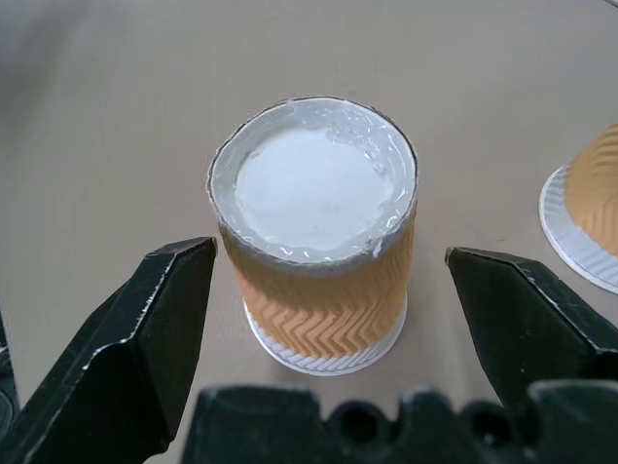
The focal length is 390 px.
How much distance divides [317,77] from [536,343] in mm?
212

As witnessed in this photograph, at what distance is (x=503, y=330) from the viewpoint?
78 millimetres

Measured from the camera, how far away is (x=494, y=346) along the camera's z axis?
0.082 meters

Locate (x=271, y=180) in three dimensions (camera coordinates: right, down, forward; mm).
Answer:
(-10, -13, 100)

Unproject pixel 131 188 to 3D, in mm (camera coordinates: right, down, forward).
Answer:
(-97, -24, 207)

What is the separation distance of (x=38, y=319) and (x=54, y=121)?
13.1 centimetres

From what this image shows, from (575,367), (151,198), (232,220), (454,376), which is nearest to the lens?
(575,367)

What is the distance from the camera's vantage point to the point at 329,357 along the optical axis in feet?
0.437

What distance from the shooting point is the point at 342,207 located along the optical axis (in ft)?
0.311

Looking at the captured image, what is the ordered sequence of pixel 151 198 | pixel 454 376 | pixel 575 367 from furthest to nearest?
1. pixel 151 198
2. pixel 454 376
3. pixel 575 367

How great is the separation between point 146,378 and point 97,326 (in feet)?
0.037

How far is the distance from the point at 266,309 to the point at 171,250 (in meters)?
0.043

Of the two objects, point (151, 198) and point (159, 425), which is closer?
point (159, 425)

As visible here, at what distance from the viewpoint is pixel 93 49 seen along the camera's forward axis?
271mm

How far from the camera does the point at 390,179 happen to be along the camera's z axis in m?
0.097

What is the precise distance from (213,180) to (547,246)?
0.509 ft

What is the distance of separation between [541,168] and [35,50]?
34.0 centimetres

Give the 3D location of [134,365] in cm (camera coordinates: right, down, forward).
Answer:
(-2.7, 2.1, 5.8)

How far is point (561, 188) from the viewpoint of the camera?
178 millimetres

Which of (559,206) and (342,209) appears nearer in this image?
(342,209)

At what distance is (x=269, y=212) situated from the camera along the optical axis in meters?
0.095

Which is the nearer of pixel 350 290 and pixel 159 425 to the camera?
pixel 159 425

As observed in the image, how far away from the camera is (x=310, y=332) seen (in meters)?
0.117
